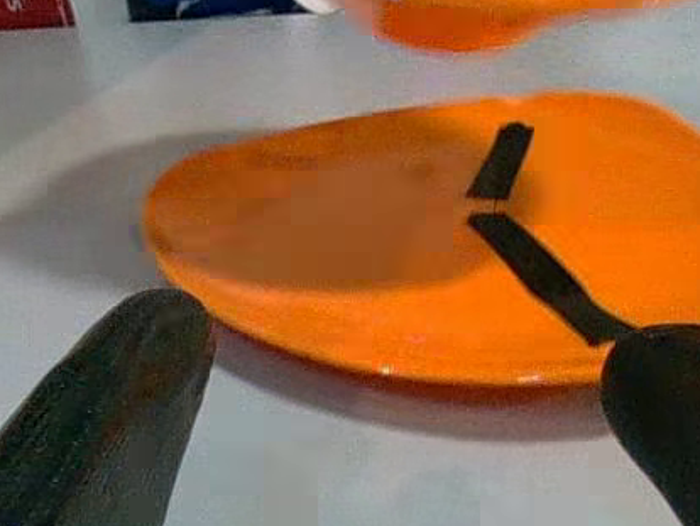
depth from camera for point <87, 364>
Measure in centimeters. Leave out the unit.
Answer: 7.4
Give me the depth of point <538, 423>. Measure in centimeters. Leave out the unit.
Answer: 15.6
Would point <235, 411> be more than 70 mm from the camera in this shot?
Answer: Yes.
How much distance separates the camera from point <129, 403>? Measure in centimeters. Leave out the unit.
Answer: 7.3
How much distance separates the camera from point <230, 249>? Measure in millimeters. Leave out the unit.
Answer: 240
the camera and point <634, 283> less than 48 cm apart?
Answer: Yes.
